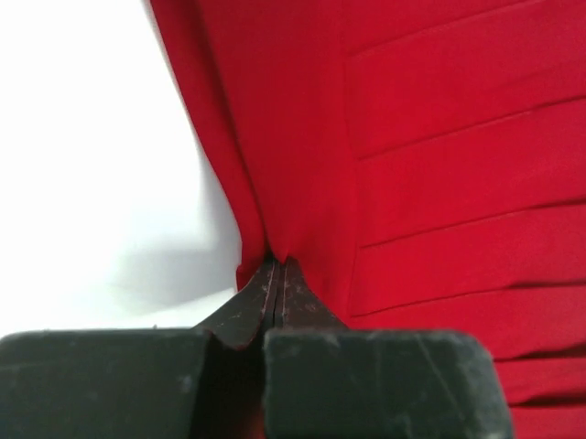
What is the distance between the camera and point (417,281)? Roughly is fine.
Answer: ~0.20 meters
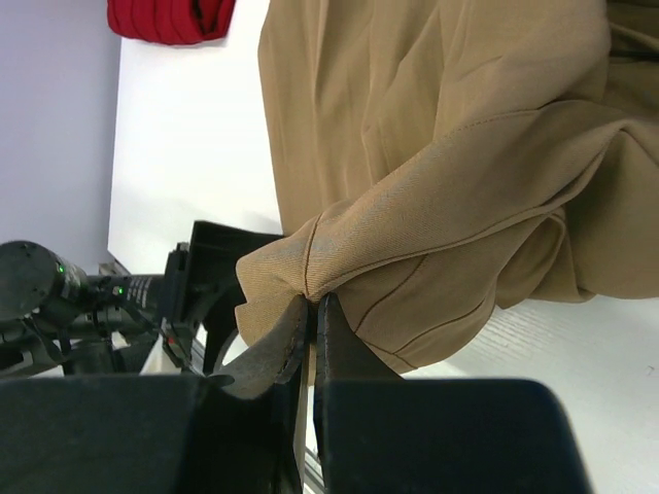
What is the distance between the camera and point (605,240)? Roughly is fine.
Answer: ~0.21 meters
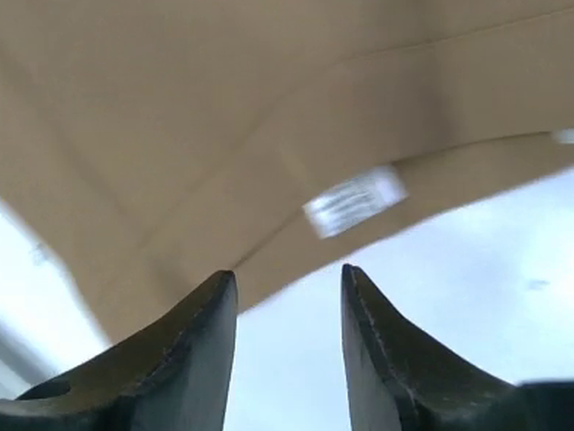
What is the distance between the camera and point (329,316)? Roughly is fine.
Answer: ~0.29 meters
